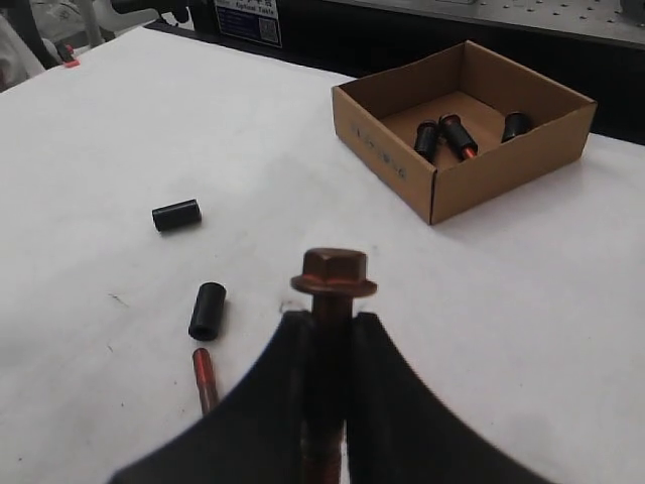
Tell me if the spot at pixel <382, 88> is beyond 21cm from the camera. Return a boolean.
True

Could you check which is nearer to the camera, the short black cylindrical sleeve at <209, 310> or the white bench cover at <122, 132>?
The short black cylindrical sleeve.

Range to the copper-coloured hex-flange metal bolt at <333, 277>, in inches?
Approx. 4.3in.

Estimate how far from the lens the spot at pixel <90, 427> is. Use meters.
Approx. 0.271m.

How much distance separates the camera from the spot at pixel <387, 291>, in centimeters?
Approx. 31.8cm.

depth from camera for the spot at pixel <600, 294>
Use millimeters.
Approx. 300mm.

